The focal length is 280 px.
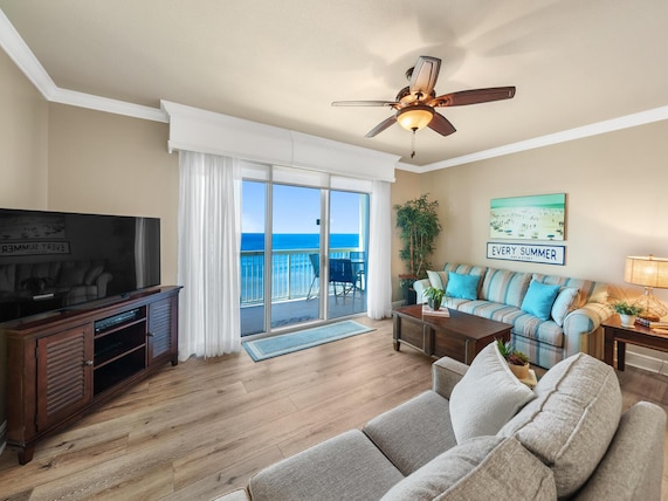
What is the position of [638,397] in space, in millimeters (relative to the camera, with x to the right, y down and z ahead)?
(2592, 1249, 2303)

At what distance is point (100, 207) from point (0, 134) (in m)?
0.93

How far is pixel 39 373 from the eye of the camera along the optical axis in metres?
1.82

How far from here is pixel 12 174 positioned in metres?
2.07

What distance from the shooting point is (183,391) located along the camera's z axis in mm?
2504

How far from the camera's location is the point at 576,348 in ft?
8.43

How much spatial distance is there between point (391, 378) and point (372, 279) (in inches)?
78.3

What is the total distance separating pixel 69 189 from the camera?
8.83 ft

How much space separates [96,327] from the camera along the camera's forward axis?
7.28ft

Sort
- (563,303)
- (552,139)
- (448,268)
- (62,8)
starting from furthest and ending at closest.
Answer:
(448,268), (552,139), (563,303), (62,8)

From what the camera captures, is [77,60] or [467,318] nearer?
[77,60]

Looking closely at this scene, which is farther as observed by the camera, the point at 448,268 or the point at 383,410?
the point at 448,268

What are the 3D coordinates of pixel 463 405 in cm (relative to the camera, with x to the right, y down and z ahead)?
(56, 66, 119)

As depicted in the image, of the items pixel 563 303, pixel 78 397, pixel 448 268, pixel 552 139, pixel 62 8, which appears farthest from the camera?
pixel 448 268

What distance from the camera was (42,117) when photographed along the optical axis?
99.1 inches

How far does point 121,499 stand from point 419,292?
3638mm

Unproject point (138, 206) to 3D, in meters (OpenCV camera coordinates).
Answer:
(-1.96, -0.44, 2.96)

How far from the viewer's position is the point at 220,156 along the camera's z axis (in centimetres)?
316

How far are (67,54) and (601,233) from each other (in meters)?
5.16

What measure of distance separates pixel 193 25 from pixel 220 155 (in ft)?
4.67

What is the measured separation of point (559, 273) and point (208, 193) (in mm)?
4274

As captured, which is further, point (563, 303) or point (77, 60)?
point (563, 303)

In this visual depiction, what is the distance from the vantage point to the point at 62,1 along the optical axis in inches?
65.3
